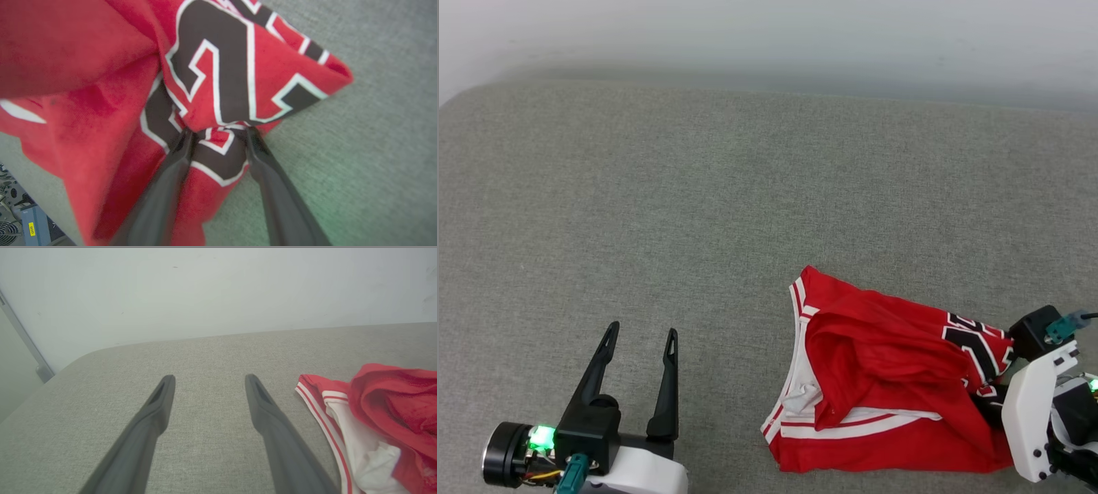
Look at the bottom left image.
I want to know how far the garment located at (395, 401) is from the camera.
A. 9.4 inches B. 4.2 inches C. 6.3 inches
C
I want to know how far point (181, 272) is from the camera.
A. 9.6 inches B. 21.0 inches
B
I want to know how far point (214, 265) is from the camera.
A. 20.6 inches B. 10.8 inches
A
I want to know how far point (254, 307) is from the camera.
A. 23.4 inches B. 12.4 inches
A
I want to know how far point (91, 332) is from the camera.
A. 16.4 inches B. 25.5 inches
B
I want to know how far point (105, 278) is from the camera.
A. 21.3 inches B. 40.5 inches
A
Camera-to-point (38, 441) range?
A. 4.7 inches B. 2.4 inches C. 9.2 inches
C
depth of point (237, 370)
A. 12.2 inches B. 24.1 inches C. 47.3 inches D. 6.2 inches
A
